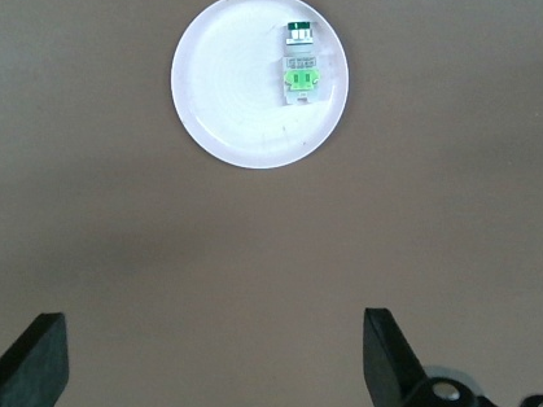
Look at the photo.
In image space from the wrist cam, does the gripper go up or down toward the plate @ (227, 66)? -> Up
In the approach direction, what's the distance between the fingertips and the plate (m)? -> 0.384 m
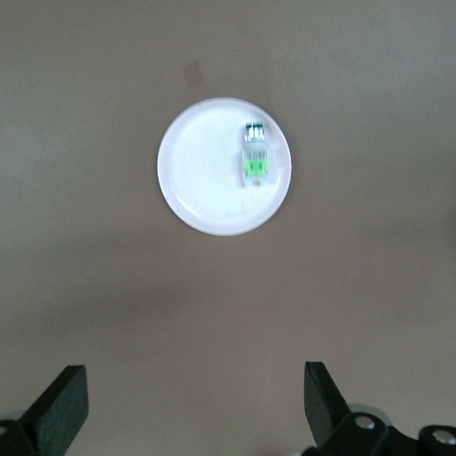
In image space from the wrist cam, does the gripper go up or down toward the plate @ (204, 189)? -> Up
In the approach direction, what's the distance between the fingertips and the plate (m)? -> 0.376 m
